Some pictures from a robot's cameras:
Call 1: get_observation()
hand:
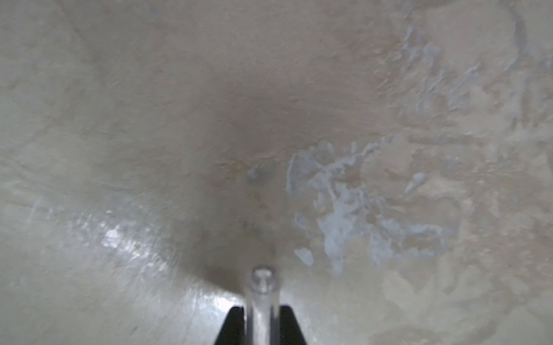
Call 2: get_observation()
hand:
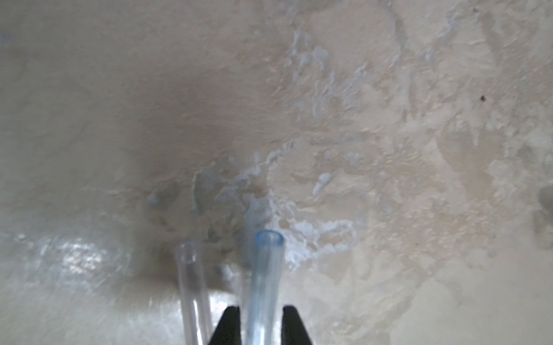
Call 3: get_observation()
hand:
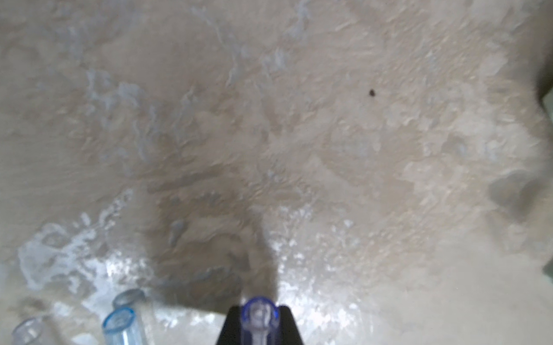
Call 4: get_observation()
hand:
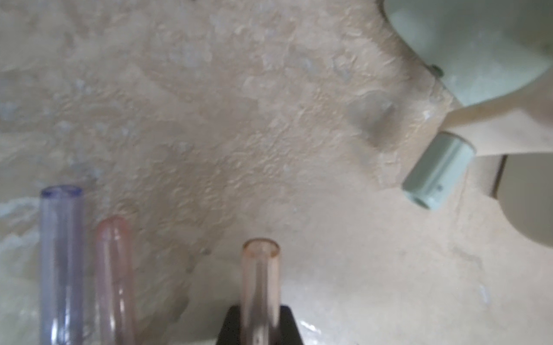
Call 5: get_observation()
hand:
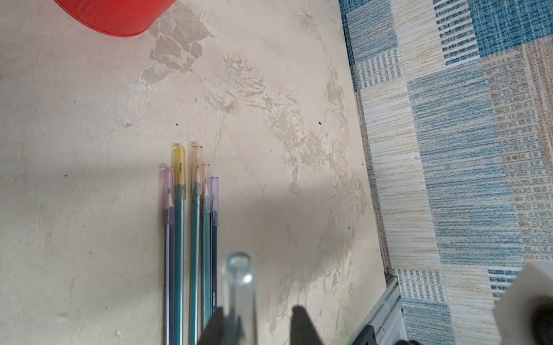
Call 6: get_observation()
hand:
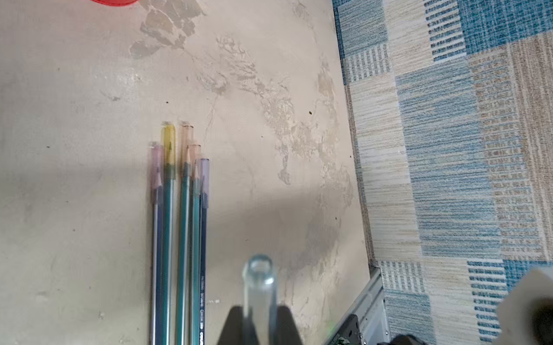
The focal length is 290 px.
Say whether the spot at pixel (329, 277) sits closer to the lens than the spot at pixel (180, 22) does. No
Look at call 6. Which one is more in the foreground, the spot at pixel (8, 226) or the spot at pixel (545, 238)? The spot at pixel (8, 226)
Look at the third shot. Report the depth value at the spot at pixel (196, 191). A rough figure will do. 9cm
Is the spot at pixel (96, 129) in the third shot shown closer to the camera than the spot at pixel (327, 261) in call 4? Yes
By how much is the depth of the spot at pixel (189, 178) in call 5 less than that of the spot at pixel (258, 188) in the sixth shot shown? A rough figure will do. 8cm
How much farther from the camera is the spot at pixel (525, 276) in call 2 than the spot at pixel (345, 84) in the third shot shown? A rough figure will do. 6cm
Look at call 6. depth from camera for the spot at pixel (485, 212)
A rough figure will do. 61cm
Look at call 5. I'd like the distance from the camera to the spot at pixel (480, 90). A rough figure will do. 59cm
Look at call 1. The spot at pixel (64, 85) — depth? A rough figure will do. 8cm
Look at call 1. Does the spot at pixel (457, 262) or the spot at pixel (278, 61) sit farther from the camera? The spot at pixel (457, 262)
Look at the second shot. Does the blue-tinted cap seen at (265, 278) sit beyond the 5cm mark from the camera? Yes
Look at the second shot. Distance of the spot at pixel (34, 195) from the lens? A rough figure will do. 8cm
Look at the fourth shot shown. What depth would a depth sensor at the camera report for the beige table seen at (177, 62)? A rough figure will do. 8cm
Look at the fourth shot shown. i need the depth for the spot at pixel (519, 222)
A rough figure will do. 10cm
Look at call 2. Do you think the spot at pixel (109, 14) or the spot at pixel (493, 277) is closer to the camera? The spot at pixel (109, 14)
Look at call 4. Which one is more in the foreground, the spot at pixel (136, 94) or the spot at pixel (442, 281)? The spot at pixel (136, 94)
